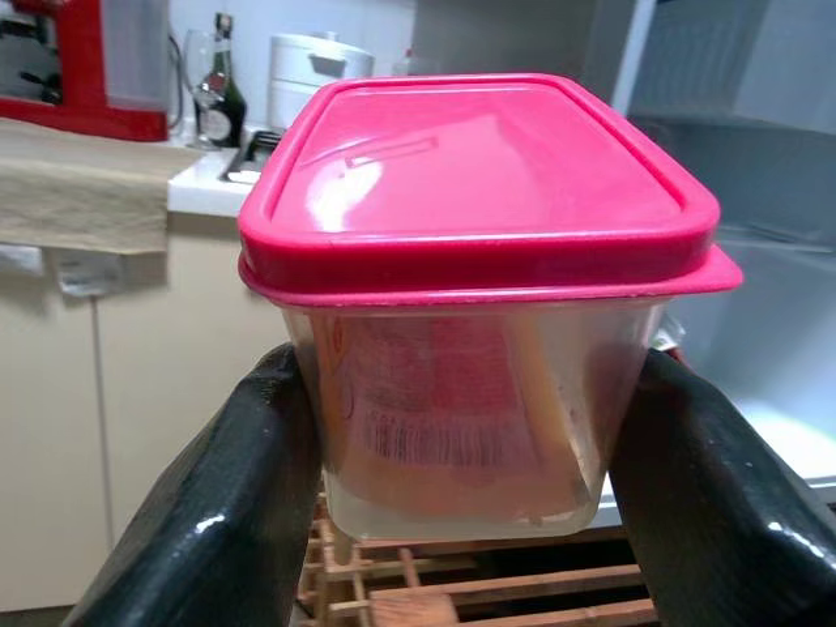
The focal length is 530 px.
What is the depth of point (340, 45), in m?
0.873
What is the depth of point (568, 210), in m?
0.067
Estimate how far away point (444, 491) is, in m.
0.096
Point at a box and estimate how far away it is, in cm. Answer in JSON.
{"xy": [478, 299], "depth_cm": 6.2}
